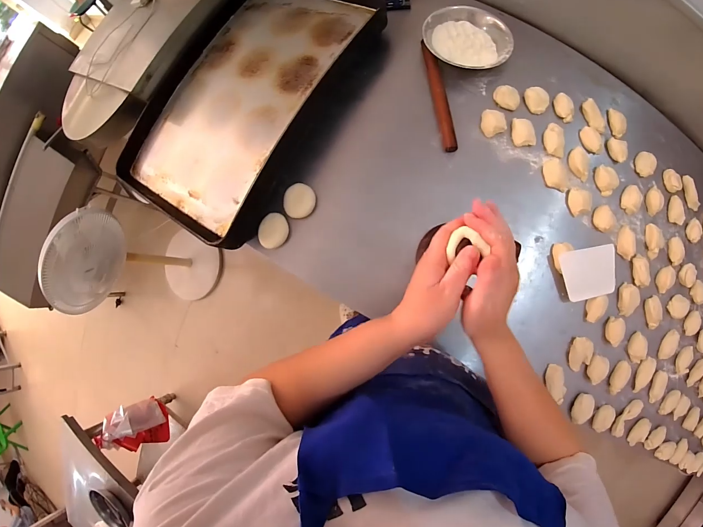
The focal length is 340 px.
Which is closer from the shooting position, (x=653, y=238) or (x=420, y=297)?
(x=420, y=297)

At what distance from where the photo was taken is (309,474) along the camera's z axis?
0.681 feet

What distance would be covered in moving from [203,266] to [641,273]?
1.557 meters

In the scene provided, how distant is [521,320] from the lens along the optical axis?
1.863 ft

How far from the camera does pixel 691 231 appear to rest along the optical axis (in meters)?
0.471

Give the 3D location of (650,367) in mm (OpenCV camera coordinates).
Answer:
(608, 217, 476)

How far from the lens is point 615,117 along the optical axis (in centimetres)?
52.9

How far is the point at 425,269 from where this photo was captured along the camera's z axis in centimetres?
33.8

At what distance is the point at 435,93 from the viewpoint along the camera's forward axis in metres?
0.599

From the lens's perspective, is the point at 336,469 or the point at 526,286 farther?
the point at 526,286

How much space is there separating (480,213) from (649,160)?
1.787 ft

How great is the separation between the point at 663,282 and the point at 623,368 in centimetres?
20.9

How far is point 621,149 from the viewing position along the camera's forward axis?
50.8cm

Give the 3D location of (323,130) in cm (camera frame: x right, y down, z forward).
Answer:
(-6.2, -26.6, 65.1)

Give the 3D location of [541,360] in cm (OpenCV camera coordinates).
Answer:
(35.5, 18.6, 55.2)

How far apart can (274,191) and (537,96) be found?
1.844ft

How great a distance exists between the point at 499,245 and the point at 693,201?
672 millimetres

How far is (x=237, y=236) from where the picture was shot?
593mm

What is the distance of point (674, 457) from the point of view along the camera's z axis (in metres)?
0.435

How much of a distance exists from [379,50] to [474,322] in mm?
645

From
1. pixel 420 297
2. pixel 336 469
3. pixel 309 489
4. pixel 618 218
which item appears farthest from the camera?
pixel 618 218

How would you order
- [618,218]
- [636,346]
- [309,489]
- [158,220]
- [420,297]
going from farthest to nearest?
[158,220], [618,218], [636,346], [420,297], [309,489]

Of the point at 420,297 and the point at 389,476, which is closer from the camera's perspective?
the point at 389,476
